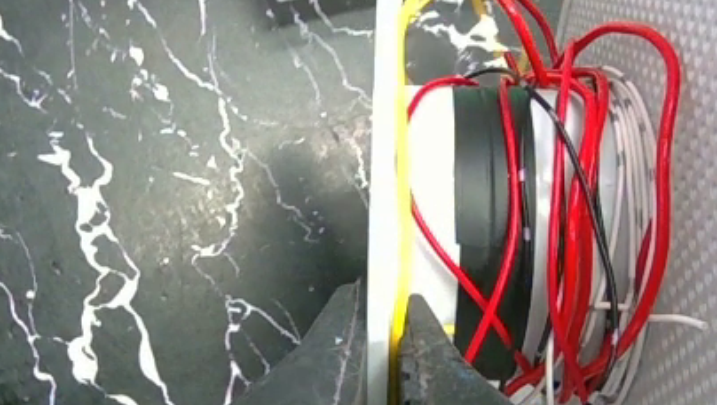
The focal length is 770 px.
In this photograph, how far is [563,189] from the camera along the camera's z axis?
0.537ft

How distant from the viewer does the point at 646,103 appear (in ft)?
0.529

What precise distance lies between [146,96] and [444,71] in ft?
0.504

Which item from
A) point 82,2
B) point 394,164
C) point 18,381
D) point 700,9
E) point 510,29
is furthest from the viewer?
point 510,29

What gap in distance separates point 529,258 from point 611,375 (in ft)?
0.099

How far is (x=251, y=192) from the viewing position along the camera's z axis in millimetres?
381

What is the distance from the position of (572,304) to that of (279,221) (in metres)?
0.237

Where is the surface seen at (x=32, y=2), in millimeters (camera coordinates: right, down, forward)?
(-156, -96, 376)

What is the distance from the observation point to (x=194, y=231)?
37.3 cm

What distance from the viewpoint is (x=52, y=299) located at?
1.168ft

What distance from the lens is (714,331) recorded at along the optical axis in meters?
0.130

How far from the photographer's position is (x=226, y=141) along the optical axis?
0.383 metres

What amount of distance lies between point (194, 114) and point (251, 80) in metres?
0.033

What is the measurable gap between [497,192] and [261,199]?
0.226 m

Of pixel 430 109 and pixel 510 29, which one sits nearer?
pixel 430 109

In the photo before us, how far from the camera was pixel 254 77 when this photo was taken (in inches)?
15.38

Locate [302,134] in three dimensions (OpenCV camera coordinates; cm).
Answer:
(-2.7, -3.4, 39.1)

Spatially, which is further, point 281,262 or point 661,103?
point 281,262

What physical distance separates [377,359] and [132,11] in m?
0.317

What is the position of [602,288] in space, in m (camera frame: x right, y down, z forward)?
(0.051, 0.018, 0.159)

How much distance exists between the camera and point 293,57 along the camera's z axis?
396 millimetres

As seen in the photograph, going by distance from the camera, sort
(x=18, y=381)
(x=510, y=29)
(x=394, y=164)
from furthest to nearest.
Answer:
(x=510, y=29), (x=18, y=381), (x=394, y=164)

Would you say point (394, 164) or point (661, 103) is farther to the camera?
point (661, 103)
